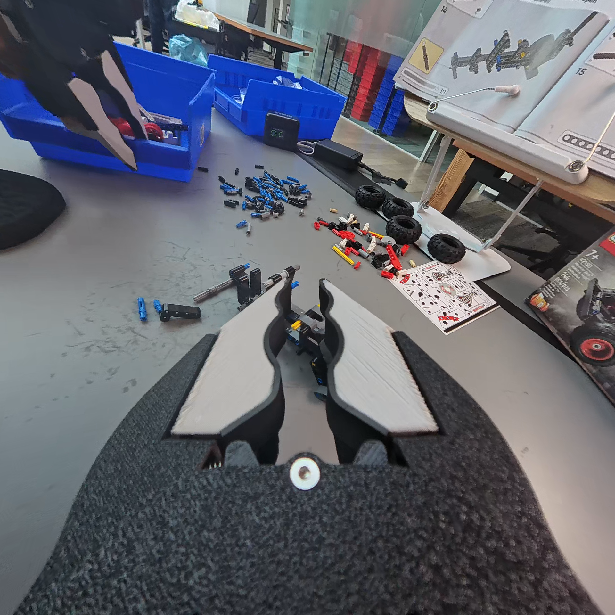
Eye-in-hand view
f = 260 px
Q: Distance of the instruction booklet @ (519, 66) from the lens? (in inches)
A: 12.5 inches
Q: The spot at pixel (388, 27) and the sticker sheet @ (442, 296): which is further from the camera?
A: the spot at pixel (388, 27)
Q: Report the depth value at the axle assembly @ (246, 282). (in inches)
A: 9.3 inches
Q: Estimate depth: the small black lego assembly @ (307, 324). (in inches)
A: 7.9 inches
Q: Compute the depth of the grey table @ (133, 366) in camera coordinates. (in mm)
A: 192 millimeters
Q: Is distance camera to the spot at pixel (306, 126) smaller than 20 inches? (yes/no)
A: no
